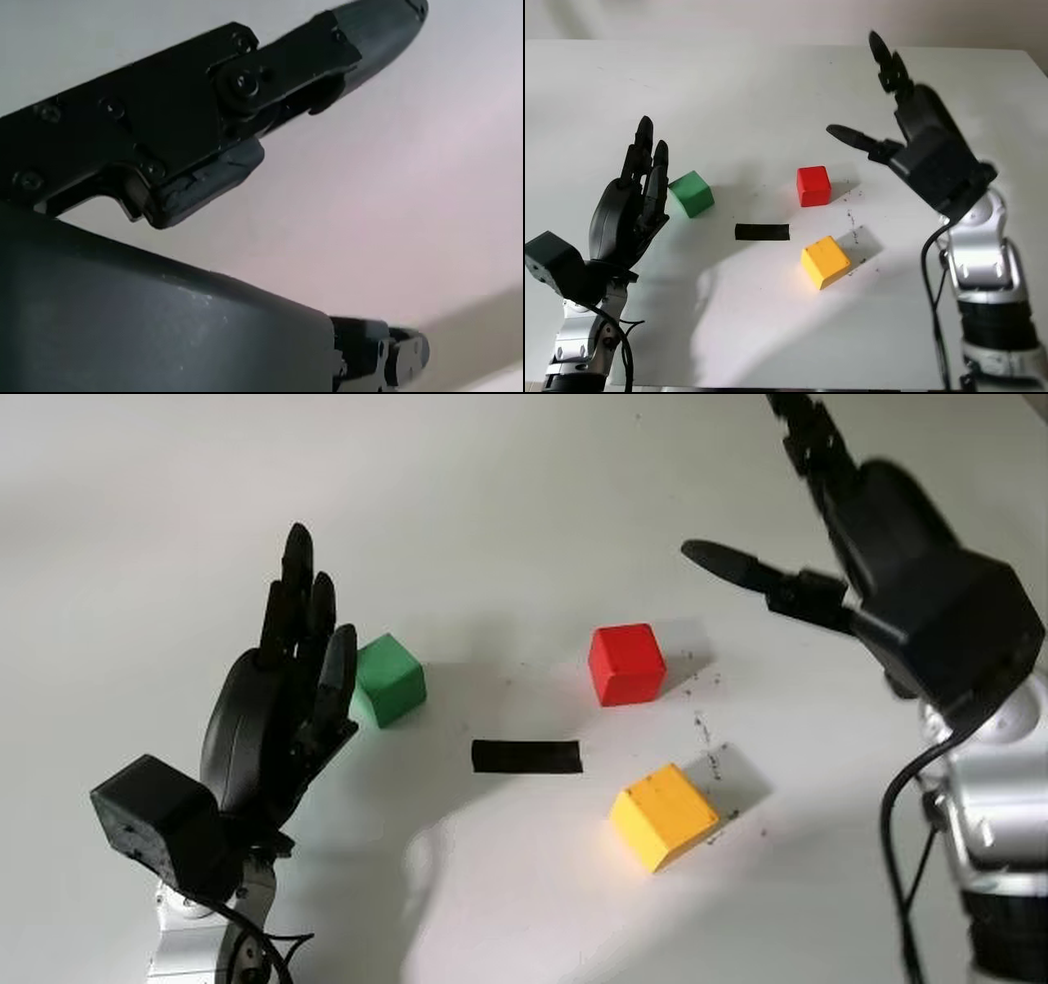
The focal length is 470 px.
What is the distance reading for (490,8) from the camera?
1.131 feet

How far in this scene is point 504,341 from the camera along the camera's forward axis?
65.2 centimetres

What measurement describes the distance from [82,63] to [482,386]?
504 mm

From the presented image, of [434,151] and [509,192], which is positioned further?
[509,192]

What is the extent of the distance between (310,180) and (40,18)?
287 millimetres

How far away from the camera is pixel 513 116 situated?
1.603 ft

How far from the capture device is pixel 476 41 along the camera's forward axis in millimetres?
373

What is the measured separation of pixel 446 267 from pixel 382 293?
10.9cm

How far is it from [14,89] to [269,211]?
278 millimetres

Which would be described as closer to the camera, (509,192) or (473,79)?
(473,79)

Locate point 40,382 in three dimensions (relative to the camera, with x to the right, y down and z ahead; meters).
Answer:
(-0.024, 0.021, 0.053)

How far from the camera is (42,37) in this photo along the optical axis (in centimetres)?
26.9

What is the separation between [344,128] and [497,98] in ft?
0.553

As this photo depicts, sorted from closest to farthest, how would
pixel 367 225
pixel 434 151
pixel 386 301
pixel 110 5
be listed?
1. pixel 110 5
2. pixel 434 151
3. pixel 367 225
4. pixel 386 301

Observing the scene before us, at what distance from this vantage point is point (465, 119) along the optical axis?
46.5 cm

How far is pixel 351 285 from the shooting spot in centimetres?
75.1

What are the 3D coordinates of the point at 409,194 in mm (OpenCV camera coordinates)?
(188, -2, 580)

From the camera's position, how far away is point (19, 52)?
0.272 meters

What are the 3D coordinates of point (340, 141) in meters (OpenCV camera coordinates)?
(0.075, -0.051, 0.432)

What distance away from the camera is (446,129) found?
0.469 metres

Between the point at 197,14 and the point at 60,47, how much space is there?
0.081m

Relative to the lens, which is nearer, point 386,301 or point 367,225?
point 367,225

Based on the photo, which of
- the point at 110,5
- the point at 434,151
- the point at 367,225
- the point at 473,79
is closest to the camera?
the point at 110,5
